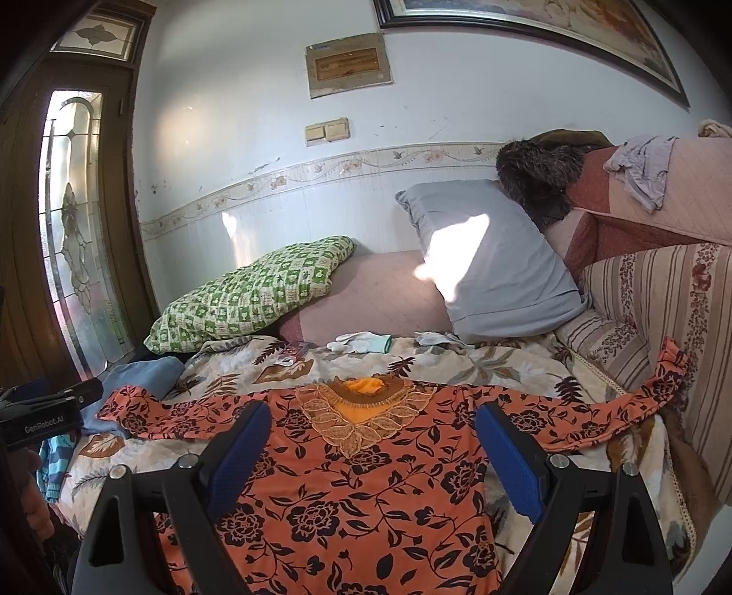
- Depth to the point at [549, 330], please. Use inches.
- 22.7 inches
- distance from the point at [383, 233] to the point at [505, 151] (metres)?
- 0.525 metres
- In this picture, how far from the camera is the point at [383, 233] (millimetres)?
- 982 millimetres
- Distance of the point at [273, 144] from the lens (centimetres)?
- 89.3 centimetres
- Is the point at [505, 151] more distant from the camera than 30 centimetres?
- yes
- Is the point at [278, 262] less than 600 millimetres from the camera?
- no
